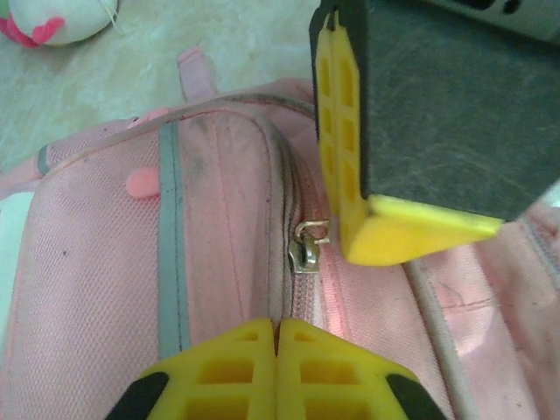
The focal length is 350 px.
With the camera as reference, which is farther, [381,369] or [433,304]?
[433,304]

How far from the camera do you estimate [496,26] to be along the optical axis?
0.195 ft

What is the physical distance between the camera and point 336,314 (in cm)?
11.8

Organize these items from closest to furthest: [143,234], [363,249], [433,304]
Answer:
[363,249]
[433,304]
[143,234]

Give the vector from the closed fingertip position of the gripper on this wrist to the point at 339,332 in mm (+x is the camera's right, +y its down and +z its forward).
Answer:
(21, 6, 22)

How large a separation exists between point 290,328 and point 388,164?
0.045 metres

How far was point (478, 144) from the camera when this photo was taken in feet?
0.216

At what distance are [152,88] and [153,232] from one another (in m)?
0.256

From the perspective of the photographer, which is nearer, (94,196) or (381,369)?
(381,369)

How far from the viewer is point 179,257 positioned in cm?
13.1

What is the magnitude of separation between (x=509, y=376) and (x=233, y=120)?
0.457 ft

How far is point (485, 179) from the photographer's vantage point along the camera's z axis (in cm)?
6.9

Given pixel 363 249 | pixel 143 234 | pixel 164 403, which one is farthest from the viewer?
pixel 143 234

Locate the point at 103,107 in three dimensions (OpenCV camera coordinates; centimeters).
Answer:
(-18.0, -11.2, 36.1)

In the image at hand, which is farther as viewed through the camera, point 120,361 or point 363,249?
point 120,361

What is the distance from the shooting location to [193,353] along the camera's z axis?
72 millimetres

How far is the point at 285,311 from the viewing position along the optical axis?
108 mm

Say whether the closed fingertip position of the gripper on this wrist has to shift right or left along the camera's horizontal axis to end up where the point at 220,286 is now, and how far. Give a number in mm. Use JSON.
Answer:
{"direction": "left", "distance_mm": 20}

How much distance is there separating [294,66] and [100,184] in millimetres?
202

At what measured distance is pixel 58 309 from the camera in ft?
0.460

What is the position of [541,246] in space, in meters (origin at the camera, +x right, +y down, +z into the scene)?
(0.095, 0.012, 0.121)

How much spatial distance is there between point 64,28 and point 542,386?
482 millimetres

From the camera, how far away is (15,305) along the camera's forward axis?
0.151 metres

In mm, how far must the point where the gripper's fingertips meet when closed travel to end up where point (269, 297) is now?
18

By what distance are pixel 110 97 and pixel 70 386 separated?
1.037 feet

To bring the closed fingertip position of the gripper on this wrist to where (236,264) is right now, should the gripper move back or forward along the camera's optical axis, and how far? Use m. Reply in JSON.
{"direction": "forward", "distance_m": 0.030}

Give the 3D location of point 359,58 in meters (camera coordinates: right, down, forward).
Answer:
(0.016, -0.029, 0.063)
